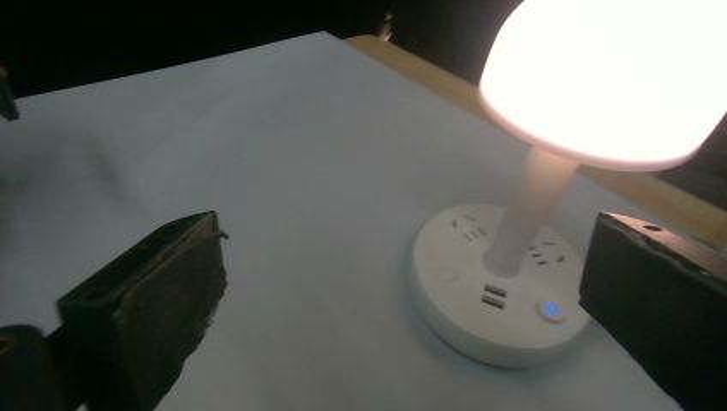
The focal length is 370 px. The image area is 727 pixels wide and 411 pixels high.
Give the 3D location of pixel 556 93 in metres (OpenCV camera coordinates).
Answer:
(0.074, -0.043, 0.142)

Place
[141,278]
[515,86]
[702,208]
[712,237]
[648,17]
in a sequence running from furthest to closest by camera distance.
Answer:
[702,208] > [712,237] > [515,86] > [648,17] > [141,278]

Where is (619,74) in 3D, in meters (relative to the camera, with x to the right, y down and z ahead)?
(0.090, -0.046, 0.130)

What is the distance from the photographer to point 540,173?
0.181m

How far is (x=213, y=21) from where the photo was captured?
20.81 inches

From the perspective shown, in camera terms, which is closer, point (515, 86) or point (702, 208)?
point (515, 86)

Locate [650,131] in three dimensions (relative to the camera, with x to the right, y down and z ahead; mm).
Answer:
(104, -27, 134)

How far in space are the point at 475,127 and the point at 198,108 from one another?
30.8 centimetres

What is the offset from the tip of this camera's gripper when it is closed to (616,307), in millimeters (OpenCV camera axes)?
(46, 16, -32)

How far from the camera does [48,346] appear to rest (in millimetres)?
54

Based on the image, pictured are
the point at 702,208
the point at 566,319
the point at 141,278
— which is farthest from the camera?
the point at 702,208

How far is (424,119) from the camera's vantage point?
0.422 m

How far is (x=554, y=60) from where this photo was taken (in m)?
0.139

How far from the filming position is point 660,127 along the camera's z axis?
0.133m

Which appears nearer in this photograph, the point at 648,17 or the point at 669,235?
the point at 669,235

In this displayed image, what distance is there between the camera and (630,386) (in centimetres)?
22.2

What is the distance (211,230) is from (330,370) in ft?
0.538

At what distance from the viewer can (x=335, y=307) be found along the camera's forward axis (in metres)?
0.249

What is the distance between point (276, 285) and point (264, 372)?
0.060 metres

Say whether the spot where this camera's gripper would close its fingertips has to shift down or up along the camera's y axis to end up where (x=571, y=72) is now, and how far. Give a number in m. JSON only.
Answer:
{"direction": "up", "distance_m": 0.055}

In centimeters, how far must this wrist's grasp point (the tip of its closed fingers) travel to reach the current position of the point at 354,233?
18.5

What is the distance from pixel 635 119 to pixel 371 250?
18.8 centimetres

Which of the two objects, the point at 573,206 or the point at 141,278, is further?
the point at 573,206

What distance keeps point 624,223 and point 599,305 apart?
0.020 m

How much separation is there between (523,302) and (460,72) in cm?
51.9

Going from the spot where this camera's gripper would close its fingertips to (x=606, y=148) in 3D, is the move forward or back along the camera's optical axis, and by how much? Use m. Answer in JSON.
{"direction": "forward", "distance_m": 0.028}

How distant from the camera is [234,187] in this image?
1.064 feet
